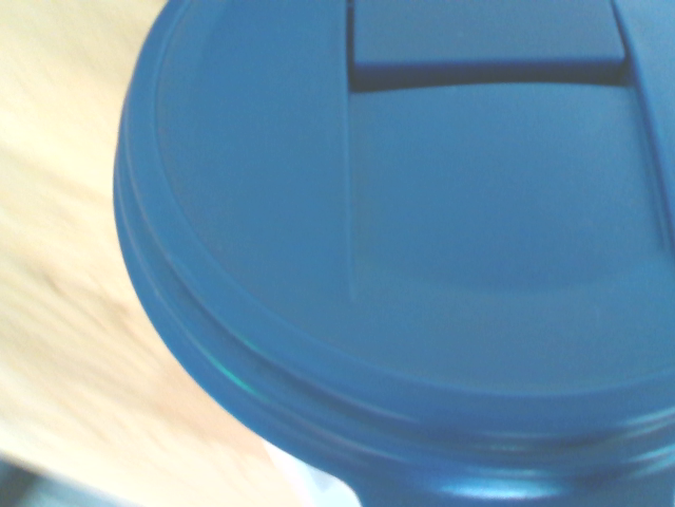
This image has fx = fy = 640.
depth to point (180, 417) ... 36.8 cm
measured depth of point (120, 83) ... 35.5 cm
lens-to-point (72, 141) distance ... 35.4 cm
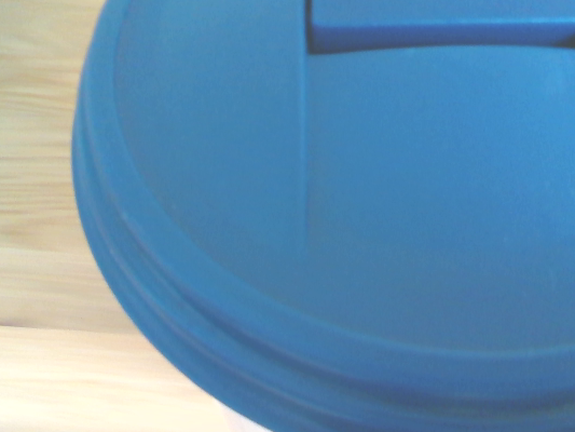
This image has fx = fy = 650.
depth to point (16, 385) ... 36.8 cm
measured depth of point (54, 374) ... 37.1 cm
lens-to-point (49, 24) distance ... 46.1 cm
